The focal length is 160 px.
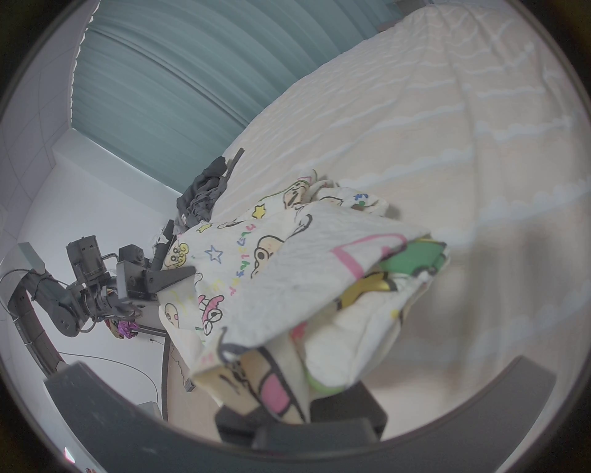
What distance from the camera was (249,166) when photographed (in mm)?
477

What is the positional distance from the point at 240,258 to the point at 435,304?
19.3cm

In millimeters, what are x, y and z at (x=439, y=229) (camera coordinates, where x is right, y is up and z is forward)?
(106, 5, 91)

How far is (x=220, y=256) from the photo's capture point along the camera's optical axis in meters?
0.184

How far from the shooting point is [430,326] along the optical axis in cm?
7.2

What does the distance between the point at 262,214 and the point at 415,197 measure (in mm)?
194

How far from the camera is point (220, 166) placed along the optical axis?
0.727 meters

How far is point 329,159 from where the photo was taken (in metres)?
0.209

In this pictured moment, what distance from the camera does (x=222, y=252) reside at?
18.4cm

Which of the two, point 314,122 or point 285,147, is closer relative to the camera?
point 314,122

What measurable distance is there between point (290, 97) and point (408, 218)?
850 mm

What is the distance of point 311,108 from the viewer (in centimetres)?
35.9

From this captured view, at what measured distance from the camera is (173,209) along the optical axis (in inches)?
79.65

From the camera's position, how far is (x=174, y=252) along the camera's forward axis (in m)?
0.191

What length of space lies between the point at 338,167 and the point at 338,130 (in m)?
0.094

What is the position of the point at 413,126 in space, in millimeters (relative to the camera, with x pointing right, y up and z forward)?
(137, 128, 134)

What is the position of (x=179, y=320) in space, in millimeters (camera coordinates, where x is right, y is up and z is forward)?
(-148, -108, 163)

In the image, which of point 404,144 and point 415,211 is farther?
point 404,144

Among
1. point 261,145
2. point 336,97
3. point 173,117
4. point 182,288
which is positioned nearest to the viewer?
point 182,288

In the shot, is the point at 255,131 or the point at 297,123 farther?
the point at 255,131

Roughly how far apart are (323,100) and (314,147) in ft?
0.741

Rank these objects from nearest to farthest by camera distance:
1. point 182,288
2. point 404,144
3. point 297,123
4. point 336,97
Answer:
point 404,144, point 182,288, point 336,97, point 297,123

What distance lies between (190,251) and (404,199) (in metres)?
0.248
